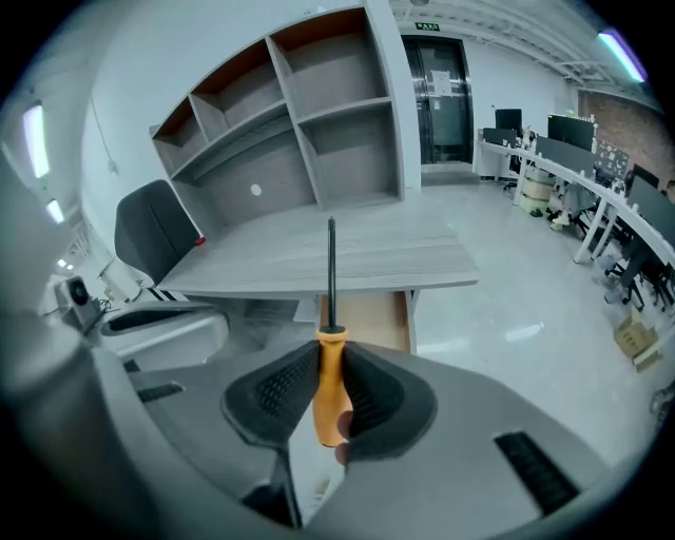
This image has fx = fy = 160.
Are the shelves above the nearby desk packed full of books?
No, the shelves look empty.

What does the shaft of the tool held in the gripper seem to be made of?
Dark metal

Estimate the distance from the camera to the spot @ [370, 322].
~13.4 inches

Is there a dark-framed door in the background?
Yes, there is.

